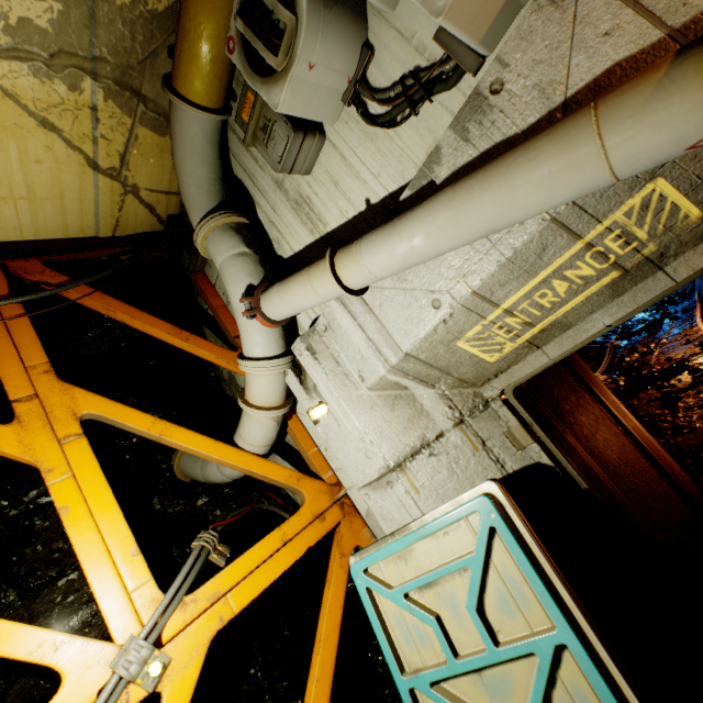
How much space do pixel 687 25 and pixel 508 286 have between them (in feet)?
4.25

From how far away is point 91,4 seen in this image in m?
3.05

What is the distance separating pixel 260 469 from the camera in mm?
4148

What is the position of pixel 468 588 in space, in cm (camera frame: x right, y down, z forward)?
(85, 172, 255)

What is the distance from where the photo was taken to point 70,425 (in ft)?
11.4

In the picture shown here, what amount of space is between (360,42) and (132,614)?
4913 millimetres

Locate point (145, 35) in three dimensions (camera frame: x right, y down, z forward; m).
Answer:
(-2.01, -3.08, 3.42)

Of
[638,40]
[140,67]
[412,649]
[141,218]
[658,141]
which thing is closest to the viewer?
[658,141]

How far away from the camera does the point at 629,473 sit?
3.39 metres

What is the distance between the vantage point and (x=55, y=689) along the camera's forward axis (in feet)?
12.0

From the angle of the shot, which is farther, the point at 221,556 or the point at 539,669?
the point at 221,556

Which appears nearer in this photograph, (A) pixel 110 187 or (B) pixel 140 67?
(B) pixel 140 67

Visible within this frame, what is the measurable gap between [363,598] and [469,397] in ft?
6.48

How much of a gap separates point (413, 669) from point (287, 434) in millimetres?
3051

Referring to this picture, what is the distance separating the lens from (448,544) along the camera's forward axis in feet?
9.00

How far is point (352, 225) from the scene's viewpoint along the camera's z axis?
10.6ft

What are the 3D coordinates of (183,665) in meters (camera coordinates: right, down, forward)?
(-1.40, 2.63, 2.94)

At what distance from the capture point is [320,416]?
3564 millimetres

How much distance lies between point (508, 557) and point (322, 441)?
2.58 meters

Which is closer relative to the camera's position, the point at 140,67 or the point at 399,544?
the point at 399,544

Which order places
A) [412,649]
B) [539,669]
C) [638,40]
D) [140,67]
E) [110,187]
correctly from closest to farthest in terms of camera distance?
[638,40] < [539,669] < [412,649] < [140,67] < [110,187]

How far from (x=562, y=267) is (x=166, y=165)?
15.9 feet

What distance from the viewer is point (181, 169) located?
369cm
